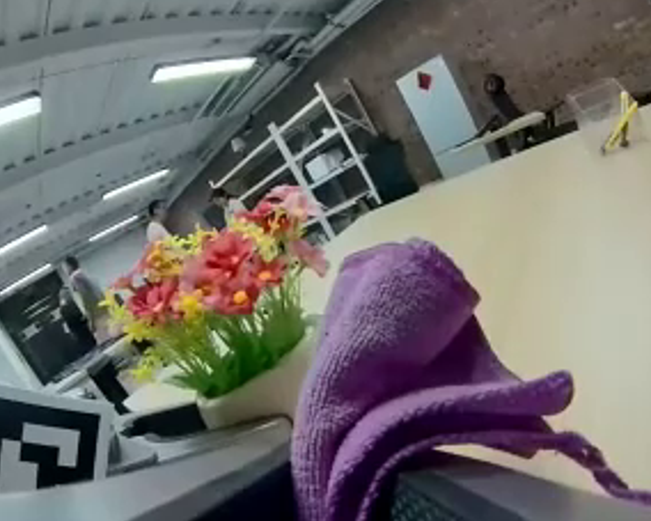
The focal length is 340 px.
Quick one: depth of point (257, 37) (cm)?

390.1 centimeters

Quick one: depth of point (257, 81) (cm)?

452.9 centimeters

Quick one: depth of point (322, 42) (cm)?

409.9 centimeters

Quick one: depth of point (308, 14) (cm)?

386.5 centimeters

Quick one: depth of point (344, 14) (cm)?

355.6 centimeters

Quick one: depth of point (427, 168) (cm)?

420.8 centimeters

